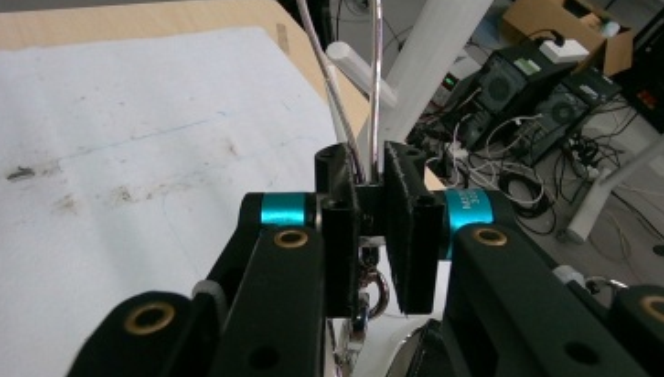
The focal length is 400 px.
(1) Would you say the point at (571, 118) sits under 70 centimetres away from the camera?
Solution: no
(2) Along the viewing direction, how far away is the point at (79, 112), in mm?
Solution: 343 millimetres
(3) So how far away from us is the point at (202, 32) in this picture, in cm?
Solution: 46.9 centimetres
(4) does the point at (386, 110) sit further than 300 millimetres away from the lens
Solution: no
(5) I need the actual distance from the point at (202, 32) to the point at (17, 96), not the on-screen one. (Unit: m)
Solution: 0.205 metres
